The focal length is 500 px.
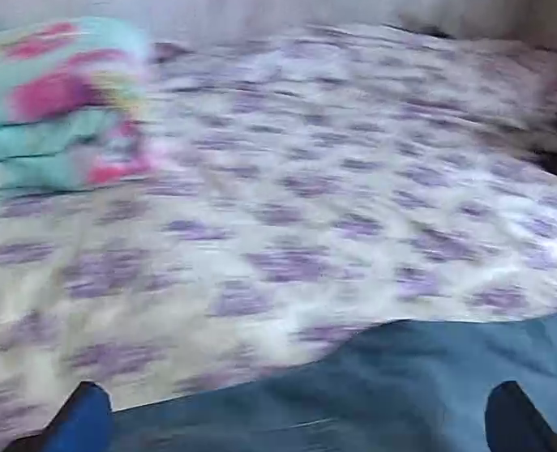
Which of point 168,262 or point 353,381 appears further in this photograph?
point 168,262

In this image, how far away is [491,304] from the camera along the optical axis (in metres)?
0.398

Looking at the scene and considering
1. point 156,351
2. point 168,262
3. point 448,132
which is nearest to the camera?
point 156,351

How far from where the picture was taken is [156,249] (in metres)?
0.399

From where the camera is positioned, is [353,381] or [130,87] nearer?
[353,381]

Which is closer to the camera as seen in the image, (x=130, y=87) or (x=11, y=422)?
(x=11, y=422)

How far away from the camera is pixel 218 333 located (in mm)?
324

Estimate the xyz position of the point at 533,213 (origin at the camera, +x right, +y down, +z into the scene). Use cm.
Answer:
(31.8, -1.9, 56.5)

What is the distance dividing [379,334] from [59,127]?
374mm

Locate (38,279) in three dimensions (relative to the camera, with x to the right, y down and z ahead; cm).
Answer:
(-18.9, 4.0, 35.7)

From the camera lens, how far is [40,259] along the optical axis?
1.252ft

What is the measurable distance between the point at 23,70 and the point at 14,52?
10.4 cm

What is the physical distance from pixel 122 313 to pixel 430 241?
30.3 centimetres

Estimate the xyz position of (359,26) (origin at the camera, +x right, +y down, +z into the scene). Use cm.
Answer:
(15.3, -38.8, 90.0)

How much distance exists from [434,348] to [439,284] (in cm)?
13.7

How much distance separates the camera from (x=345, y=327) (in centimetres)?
35.9

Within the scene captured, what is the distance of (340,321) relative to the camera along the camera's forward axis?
0.365 metres

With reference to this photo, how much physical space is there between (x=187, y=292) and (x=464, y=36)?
3.007 ft

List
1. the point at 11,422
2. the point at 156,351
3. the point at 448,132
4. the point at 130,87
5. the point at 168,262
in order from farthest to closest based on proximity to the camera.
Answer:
the point at 448,132 → the point at 130,87 → the point at 168,262 → the point at 156,351 → the point at 11,422

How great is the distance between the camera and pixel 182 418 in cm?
23.2

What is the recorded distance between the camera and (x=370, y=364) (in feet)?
0.926

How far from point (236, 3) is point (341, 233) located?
22.62 inches

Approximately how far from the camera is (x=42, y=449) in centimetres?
7.9
